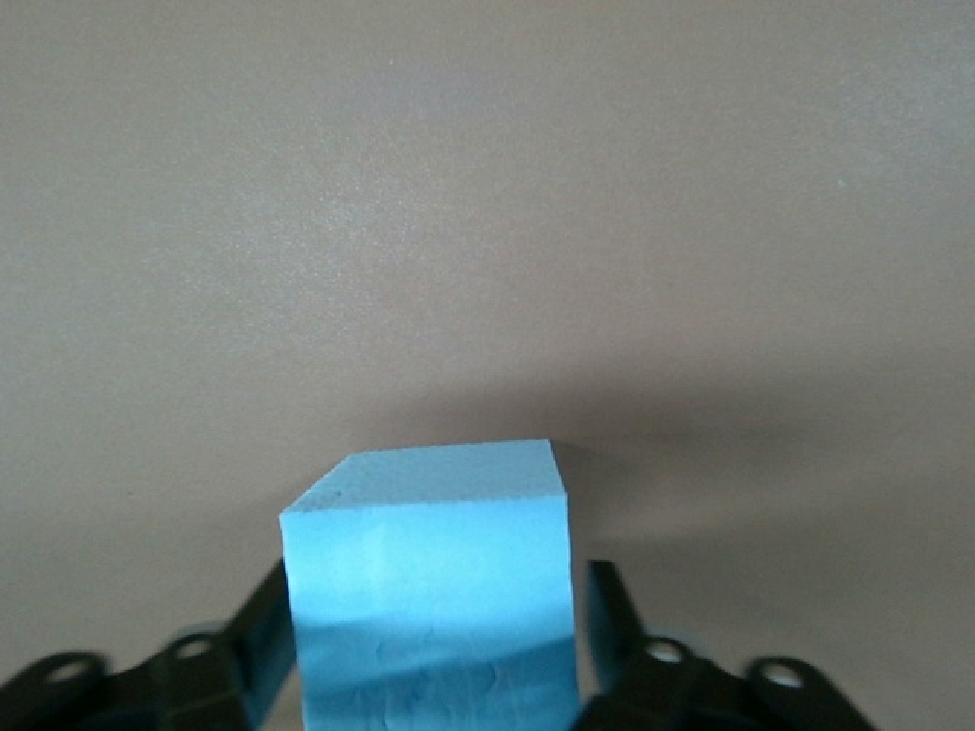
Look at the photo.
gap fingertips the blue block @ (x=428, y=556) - 55 mm.
